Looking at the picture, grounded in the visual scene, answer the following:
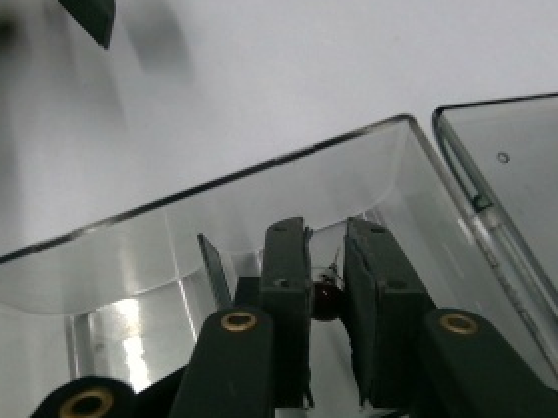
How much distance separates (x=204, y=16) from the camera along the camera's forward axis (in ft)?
0.664

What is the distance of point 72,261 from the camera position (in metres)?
0.111

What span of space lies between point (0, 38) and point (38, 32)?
0.020 metres

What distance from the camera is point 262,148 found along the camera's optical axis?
6.44 inches

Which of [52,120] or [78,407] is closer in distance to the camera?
[78,407]

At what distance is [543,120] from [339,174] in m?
0.090

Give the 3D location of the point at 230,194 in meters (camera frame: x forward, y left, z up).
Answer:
(0.108, 0.012, 0.004)

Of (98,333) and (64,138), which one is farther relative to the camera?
(64,138)

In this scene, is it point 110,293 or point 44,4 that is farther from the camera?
point 44,4

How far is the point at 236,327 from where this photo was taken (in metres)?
0.066

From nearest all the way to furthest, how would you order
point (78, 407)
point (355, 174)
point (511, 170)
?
point (78, 407)
point (355, 174)
point (511, 170)

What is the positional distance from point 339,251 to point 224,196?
43 mm

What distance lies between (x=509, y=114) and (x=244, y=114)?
0.099 meters

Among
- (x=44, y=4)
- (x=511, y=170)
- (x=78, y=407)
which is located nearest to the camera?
(x=78, y=407)

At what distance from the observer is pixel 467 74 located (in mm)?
168

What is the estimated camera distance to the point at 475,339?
0.205 feet

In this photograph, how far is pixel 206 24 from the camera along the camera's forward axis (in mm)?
199

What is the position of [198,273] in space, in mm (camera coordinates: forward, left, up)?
(143, 27, -21)

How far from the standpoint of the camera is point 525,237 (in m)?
0.137

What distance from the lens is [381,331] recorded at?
2.80 inches

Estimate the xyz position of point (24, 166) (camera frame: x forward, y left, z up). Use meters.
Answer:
(0.174, 0.102, 0.017)

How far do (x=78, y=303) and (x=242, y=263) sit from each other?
0.053 m

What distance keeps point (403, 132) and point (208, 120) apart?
0.293ft
